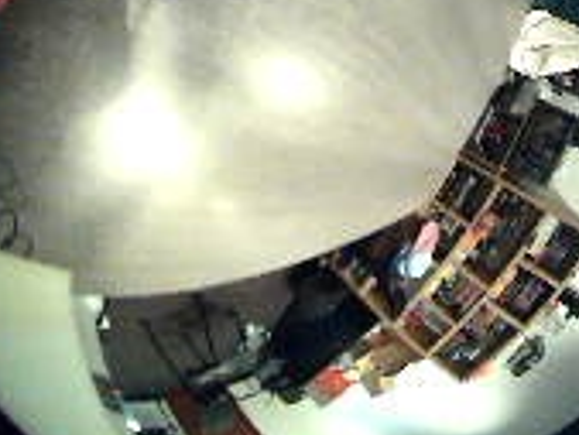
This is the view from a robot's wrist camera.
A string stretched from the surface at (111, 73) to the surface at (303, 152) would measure 13.7 cm.
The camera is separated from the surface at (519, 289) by 152.0 cm.
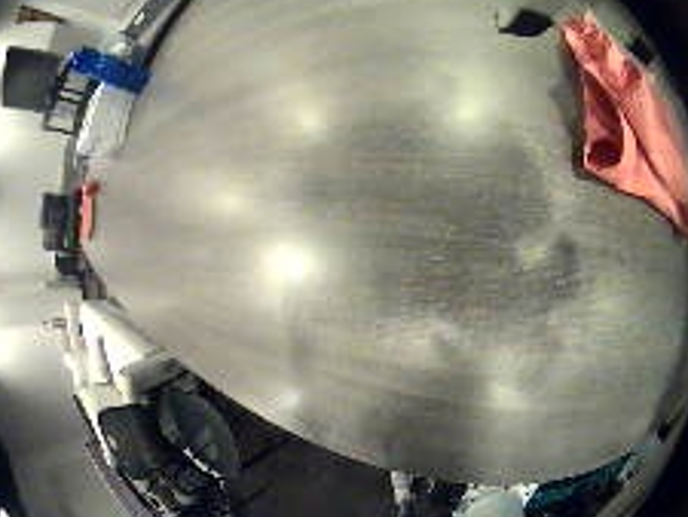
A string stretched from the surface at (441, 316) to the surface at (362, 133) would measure 16.9 cm.
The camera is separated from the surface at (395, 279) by 18.4 cm.
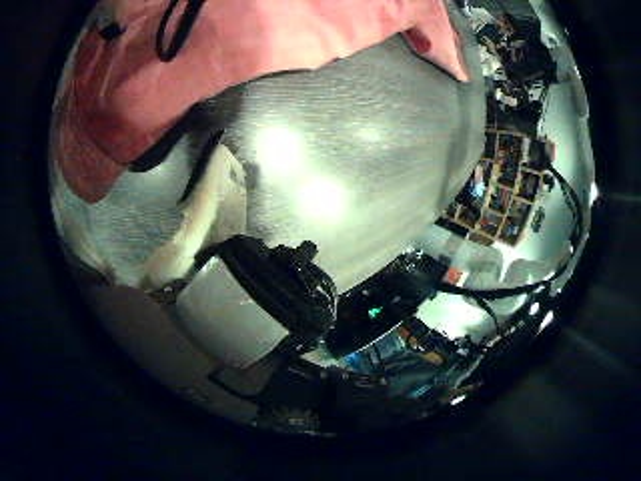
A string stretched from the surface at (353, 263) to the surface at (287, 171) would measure 16.3 cm.
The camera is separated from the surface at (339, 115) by 12.5 cm.
